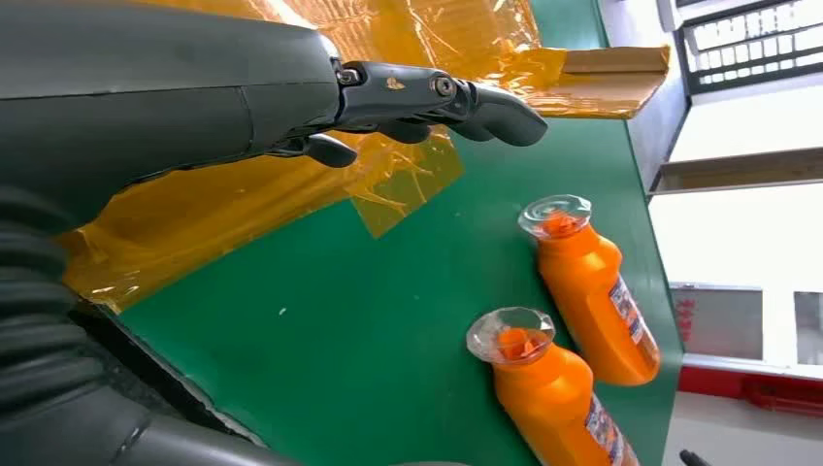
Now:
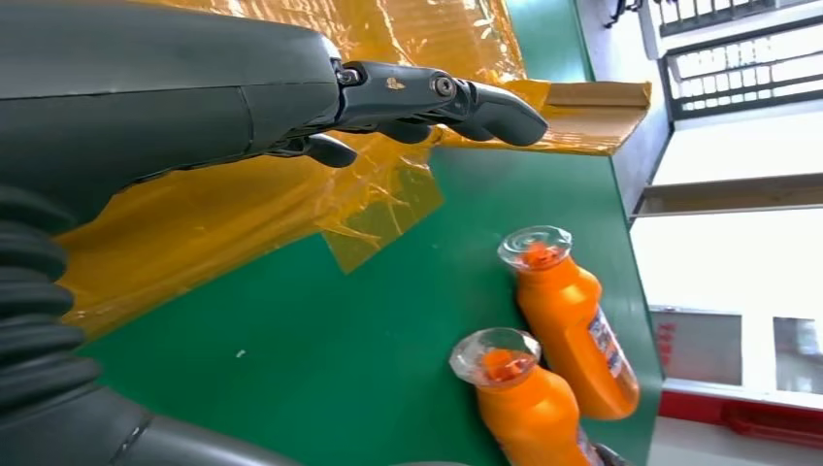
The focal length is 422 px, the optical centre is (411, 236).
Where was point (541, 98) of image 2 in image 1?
[557, 67]
